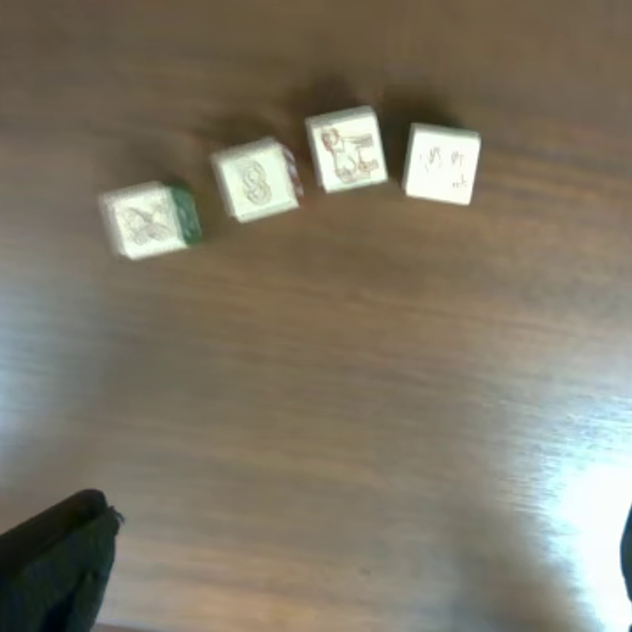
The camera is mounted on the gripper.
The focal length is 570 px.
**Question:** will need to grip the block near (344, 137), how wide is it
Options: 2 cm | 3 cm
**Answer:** 3 cm

